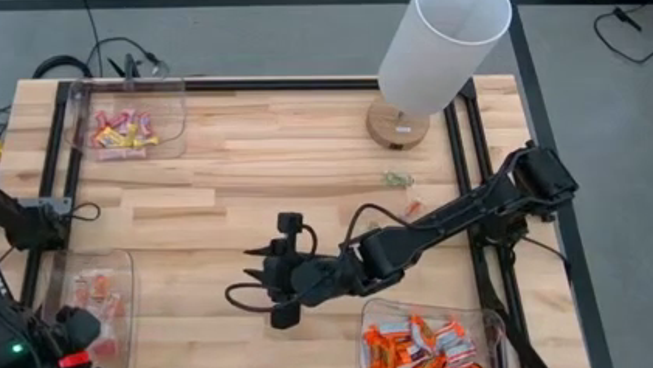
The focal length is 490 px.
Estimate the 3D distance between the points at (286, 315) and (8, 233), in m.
0.507
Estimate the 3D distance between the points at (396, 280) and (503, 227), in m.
0.308
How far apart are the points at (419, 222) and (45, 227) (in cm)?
65.2
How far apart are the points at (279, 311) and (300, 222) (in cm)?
14.3
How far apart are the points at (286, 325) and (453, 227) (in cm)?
29.9
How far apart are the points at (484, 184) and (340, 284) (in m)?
0.237
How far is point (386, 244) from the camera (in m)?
0.704
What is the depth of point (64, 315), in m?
0.776
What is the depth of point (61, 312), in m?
0.778
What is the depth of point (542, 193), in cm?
67.3
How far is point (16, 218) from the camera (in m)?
0.835
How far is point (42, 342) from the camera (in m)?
0.629
